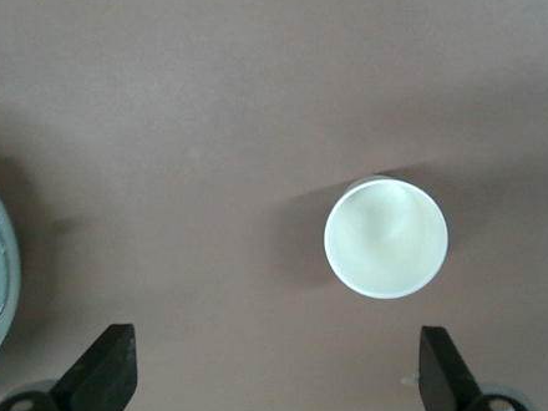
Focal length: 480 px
Report fingertip-to-cup range.
I estimate 22.9 centimetres.
